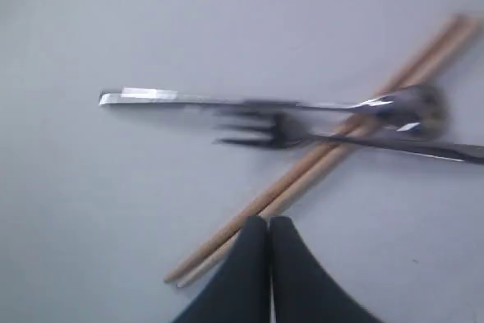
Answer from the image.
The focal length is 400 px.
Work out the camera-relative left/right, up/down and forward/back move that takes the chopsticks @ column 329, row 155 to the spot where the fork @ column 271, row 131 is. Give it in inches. 1.3 inches left, 0.6 inches up, 0.1 inches forward
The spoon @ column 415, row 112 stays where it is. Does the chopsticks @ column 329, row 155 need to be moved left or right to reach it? right
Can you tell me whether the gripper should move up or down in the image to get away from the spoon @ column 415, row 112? down
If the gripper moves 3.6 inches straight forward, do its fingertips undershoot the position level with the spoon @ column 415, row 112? yep
